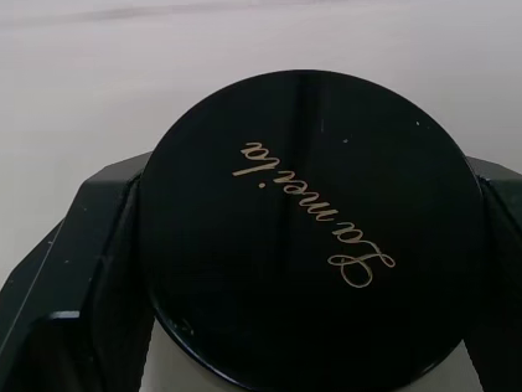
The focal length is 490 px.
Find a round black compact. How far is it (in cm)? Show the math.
Position in the image: (314, 231)
Edge pixels: (139, 238), (485, 238)
Size in the image = 485 - 139 = 346 px
Physical size: about 4.8 cm
Distance from the camera = focal length * physical size / size in the image = 490 * 4.8 / 346 = 6.8 cm
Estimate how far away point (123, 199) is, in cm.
7.1
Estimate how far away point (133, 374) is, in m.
0.070
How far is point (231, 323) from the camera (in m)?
0.063
